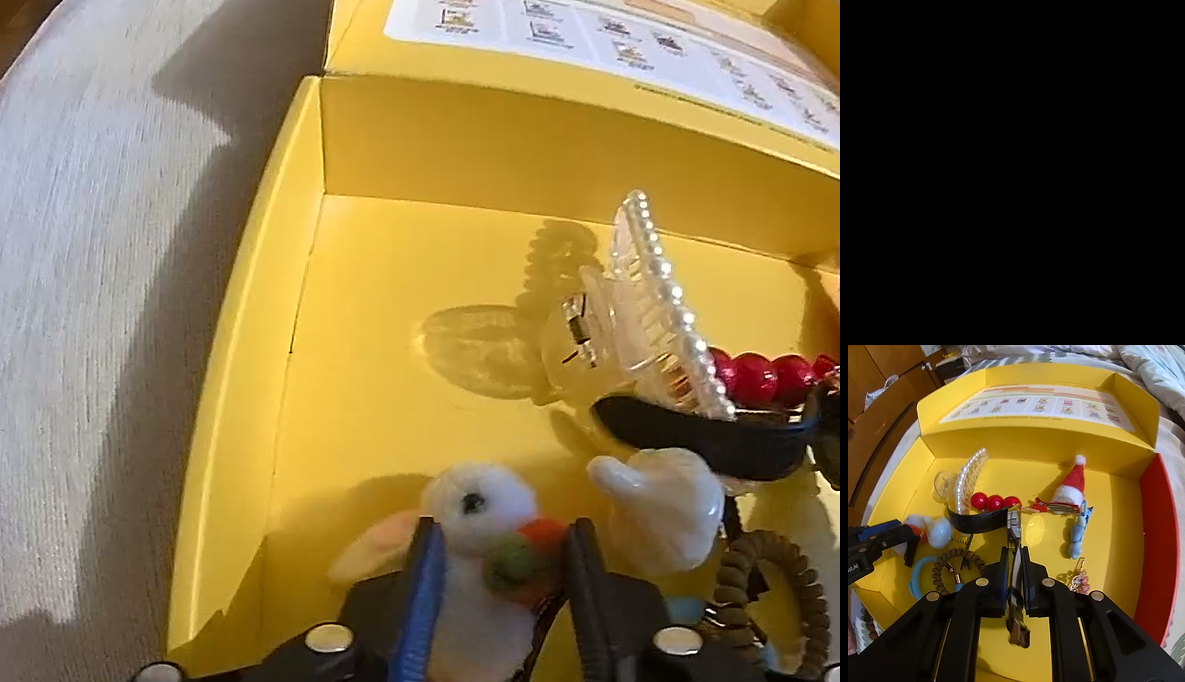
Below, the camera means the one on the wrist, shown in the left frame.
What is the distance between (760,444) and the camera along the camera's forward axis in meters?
0.134

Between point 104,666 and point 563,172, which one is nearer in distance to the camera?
point 104,666

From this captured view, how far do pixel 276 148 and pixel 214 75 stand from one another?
10.3cm

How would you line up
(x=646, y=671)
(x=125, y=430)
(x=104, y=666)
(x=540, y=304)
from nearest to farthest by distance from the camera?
(x=646, y=671) → (x=104, y=666) → (x=125, y=430) → (x=540, y=304)

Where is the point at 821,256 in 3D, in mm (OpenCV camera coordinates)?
(181, -44, 212)

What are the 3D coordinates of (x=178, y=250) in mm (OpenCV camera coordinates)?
(-79, -30, 174)

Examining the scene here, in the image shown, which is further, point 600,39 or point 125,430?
point 600,39

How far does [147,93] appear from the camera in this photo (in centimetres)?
20.9

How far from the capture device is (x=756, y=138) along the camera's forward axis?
0.178 meters

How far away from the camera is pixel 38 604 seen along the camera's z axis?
4.82 inches

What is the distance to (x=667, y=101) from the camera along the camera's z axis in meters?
0.181

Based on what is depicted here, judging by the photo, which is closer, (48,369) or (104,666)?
(104,666)

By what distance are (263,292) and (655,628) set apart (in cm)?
11.3

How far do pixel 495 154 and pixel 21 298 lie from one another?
0.176 m

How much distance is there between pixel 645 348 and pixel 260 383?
0.344 ft

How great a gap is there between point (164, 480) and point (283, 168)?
3.50 inches

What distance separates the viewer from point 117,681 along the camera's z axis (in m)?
0.117

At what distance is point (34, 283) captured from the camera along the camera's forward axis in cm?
16.8

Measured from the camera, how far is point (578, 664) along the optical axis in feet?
0.425

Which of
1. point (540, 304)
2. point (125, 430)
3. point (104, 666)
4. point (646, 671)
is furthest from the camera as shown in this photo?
point (540, 304)

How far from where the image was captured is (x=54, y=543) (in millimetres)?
131

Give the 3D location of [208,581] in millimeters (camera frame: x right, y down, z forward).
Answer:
(-42, 45, 97)

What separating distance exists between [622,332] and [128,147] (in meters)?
0.193
